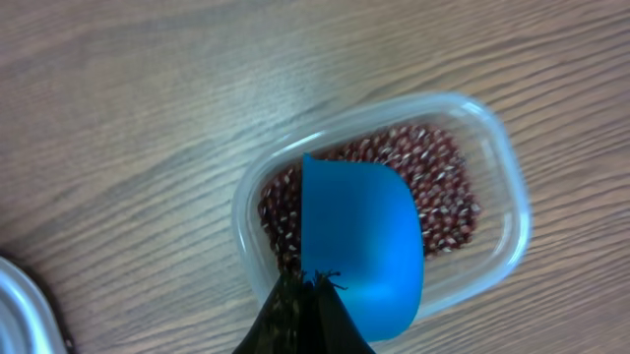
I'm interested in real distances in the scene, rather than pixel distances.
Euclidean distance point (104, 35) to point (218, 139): 4.3 in
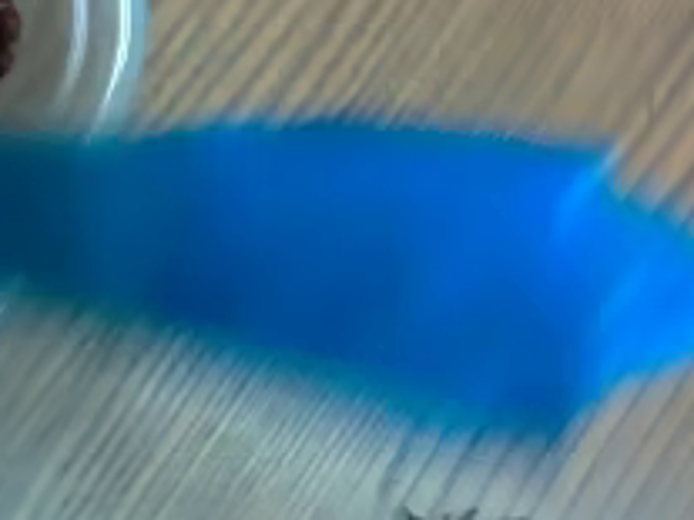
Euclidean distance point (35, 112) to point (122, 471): 3.6 in
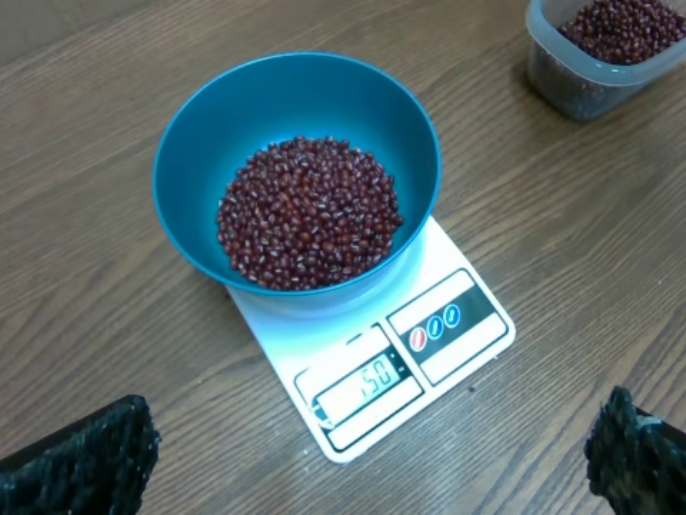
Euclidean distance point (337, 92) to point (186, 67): 8.1 in
